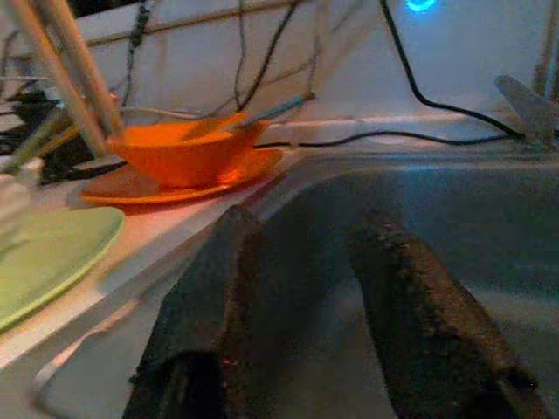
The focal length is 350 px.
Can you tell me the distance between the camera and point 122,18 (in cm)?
56.3

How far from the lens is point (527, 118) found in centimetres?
34.5

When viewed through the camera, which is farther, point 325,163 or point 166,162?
point 325,163

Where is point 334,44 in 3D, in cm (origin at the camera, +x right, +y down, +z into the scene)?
(7.6, -20.8, 45.4)

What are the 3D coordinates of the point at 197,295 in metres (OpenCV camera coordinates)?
(-0.014, 0.017, 0.064)

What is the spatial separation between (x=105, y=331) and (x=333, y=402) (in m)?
0.232

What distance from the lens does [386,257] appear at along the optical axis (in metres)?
0.074

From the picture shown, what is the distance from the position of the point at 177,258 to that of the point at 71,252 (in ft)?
0.229

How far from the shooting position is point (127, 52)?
599mm

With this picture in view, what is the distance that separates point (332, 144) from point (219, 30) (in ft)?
0.763

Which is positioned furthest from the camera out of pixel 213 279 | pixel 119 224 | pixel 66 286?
pixel 119 224

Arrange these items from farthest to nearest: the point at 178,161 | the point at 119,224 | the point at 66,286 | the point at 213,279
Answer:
the point at 178,161
the point at 119,224
the point at 66,286
the point at 213,279

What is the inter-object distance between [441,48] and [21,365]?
18.33 inches

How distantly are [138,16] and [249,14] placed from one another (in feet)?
0.596

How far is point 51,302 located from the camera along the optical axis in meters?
0.192

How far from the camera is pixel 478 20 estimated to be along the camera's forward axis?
0.381m

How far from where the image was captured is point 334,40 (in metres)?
0.451

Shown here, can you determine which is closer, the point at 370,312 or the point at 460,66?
the point at 370,312

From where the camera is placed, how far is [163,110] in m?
0.598

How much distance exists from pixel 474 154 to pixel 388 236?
361 millimetres

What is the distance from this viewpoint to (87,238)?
0.798ft

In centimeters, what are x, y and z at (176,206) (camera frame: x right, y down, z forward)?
(-9.5, 0.2, 33.3)

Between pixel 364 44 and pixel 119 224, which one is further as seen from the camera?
pixel 364 44
